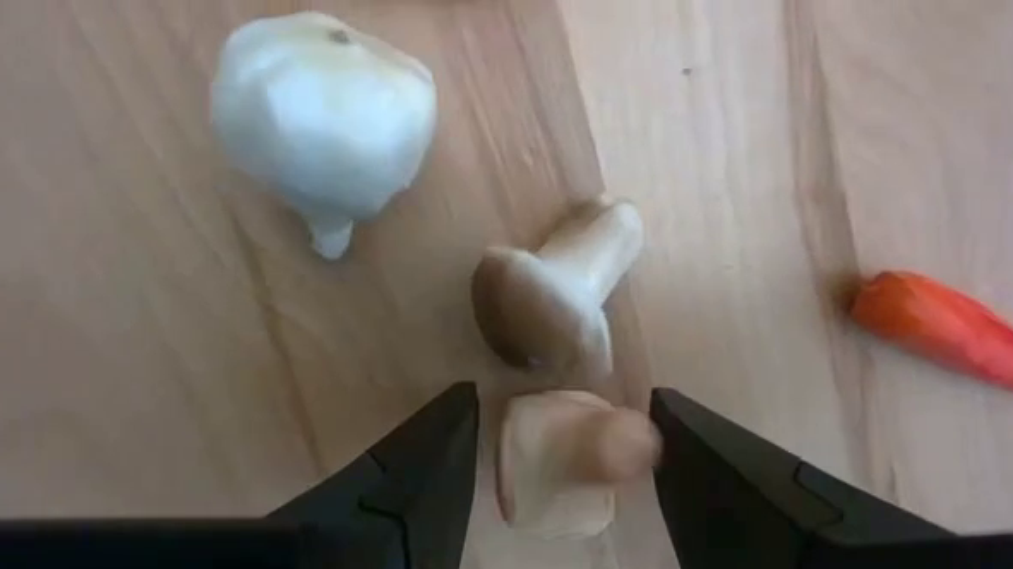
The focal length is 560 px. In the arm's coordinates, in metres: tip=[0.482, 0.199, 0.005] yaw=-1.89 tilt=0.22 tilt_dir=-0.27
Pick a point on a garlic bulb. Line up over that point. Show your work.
Garlic bulb: at (323, 105)
Spot straight below the gripper: (572, 404)
Gap right in the picture ≈ -0.038 m
Gap up in the picture ≈ 0.052 m
Picture right, in the arm's axes = (cos(yaw), sin(yaw)) = (cos(-1.89), sin(-1.89)) = (-0.314, -0.949)
Picture up, in the arm's axes = (-sin(yaw), cos(yaw)) = (0.949, -0.314)
Move = gap right * picture right + gap up * picture up = -0.038 * (-0.314, -0.949) + 0.052 * (0.949, -0.314) = (0.061, 0.020) m
Goal = tip + move = (0.482, 0.199) + (0.061, 0.020) = (0.543, 0.219) m
Length of the move = sqrt(0.061^2 + 0.020^2) = 0.064 m
Lined up before the move (within 0.02 m)? 0.064 >= 0.02, so no
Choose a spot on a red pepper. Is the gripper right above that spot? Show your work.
Red pepper: at (957, 329)
Spot straight below the gripper: (572, 404)
Gap right in the picture ≈ 0.073 m
Gap up in the picture ≈ 0.016 m
Picture right, in the arm's axes = (cos(yaw), sin(yaw)) = (cos(-1.89), sin(-1.89)) = (-0.314, -0.949)
Picture up, in the arm's axes = (-sin(yaw), cos(yaw)) = (0.949, -0.314)
Move = gap right * picture right + gap up * picture up = 0.073 * (-0.314, -0.949) + 0.016 * (0.949, -0.314) = (-0.008, -0.074) m
Goal = tip + move = (0.482, 0.199) + (-0.008, -0.074) = (0.474, 0.125) m
Length of the move = sqrt((-0.008)^2 + (-0.074)^2) = 0.074 m
Lined up (within 0.02 m)? 0.074 >= 0.02, so no
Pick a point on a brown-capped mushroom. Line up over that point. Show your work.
Brown-capped mushroom: at (549, 293)
Spot straight below the gripper: (572, 404)
Gap right in the picture ≈ -0.006 m
Gap up in the picture ≈ 0.023 m
Picture right, in the arm's axes = (cos(yaw), sin(yaw)) = (cos(-1.89), sin(-1.89)) = (-0.314, -0.949)
Picture up, in the arm's axes = (-sin(yaw), cos(yaw)) = (0.949, -0.314)
Move = gap right * picture right + gap up * picture up = -0.006 * (-0.314, -0.949) + 0.023 * (0.949, -0.314) = (0.024, -0.002) m
Goal = tip + move = (0.482, 0.199) + (0.024, -0.002) = (0.506, 0.197) m
Length of the move = sqrt(0.024^2 + (-0.002)^2) = 0.024 m
Lined up before the move (within 0.02 m)? 0.024 >= 0.02, so no
